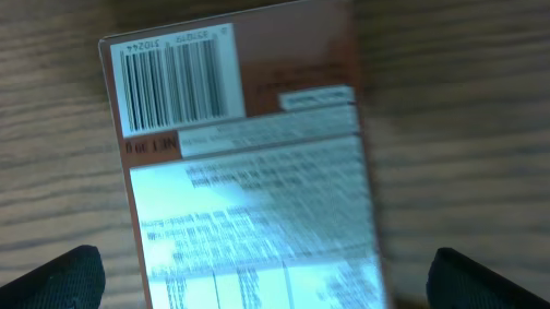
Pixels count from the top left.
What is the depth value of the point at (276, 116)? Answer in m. Estimated at 0.103 m.
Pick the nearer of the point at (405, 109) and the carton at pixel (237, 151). The carton at pixel (237, 151), I think.
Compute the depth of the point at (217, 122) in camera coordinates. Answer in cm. The point at (217, 122) sits about 10.3 cm away.
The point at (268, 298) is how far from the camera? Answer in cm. Maybe 10.6 cm.
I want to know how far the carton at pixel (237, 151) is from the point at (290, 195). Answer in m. About 0.020 m apart.
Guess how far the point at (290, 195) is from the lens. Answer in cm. The point at (290, 195) sits about 10.3 cm away.
